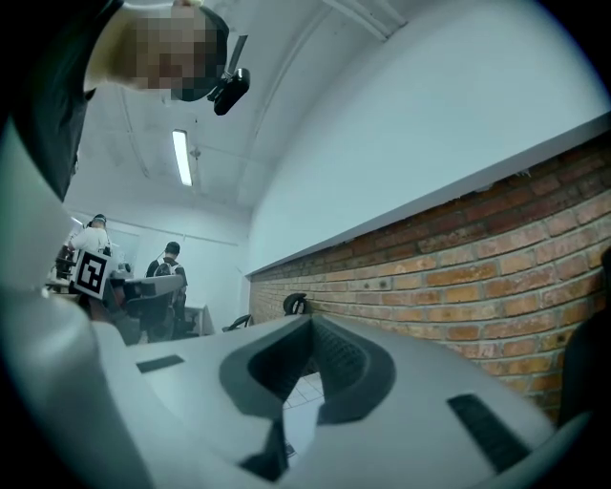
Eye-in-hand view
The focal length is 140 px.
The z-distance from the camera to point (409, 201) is 375 millimetres.
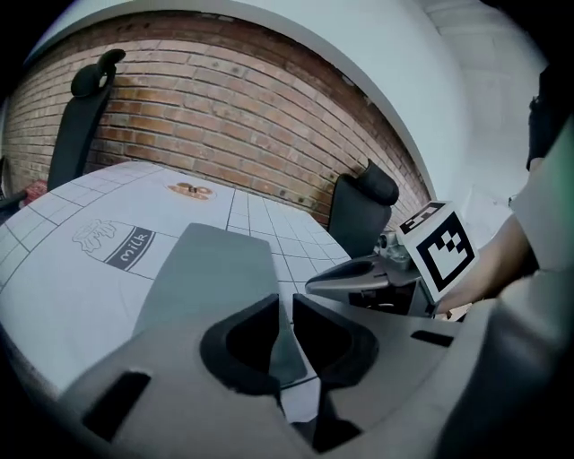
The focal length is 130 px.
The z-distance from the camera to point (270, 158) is 547 millimetres.
